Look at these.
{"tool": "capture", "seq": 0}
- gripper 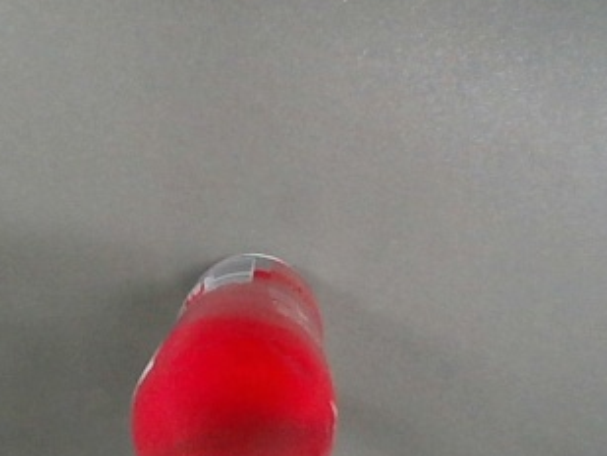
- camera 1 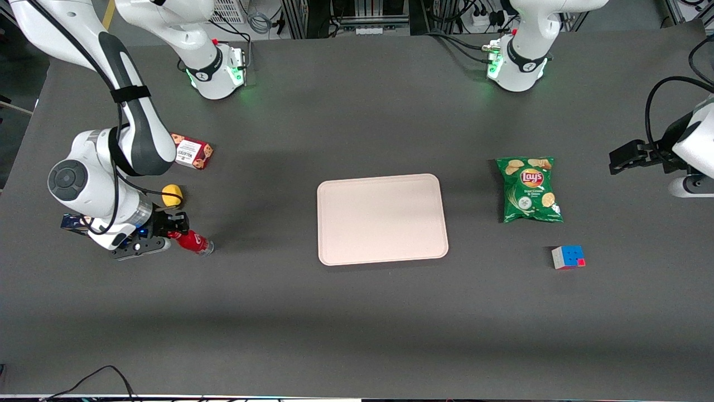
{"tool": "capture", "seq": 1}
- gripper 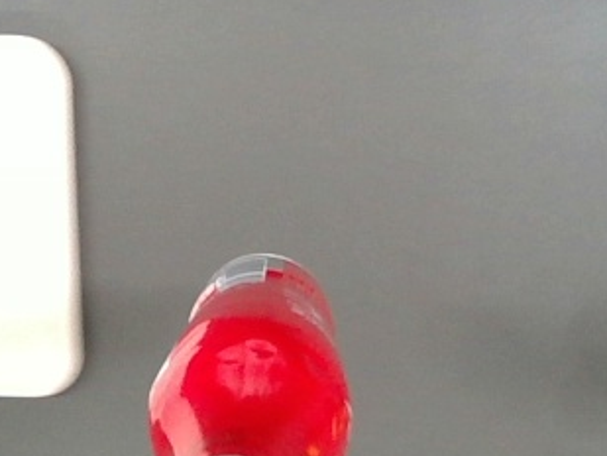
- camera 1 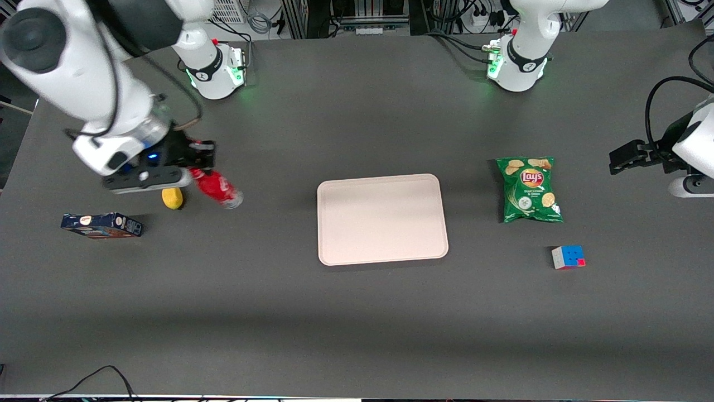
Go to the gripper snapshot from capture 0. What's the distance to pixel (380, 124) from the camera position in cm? 28.4
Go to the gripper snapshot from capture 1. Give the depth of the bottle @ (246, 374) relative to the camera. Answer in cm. 15.3
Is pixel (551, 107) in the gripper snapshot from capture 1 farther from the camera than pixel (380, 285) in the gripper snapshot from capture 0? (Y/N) Y.
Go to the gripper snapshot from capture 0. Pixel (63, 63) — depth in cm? 27.2
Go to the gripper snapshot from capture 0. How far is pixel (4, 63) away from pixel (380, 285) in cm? 16.1
